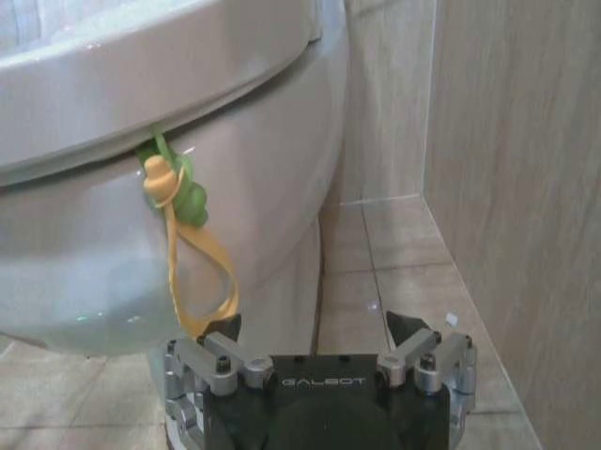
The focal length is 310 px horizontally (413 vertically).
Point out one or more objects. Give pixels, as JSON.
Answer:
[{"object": "green-yellow tag", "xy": [179, 202]}]

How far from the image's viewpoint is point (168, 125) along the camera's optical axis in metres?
0.18

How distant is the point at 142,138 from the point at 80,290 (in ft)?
0.28

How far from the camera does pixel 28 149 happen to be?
15.2 centimetres

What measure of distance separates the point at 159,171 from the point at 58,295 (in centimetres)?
9.6

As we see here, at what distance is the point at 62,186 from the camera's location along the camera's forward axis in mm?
173

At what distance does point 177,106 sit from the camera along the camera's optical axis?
0.17 meters

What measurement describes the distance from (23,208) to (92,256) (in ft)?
0.13

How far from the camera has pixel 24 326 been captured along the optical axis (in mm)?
197

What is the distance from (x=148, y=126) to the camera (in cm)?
17.2

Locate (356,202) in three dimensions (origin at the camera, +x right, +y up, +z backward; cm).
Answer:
(16.5, 6.1, -93.8)

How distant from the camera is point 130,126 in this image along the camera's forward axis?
0.540 ft

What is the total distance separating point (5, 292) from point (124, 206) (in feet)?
0.29

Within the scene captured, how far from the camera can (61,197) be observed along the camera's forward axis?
0.571 ft

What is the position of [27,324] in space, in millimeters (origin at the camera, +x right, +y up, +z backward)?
(-180, -47, -196)
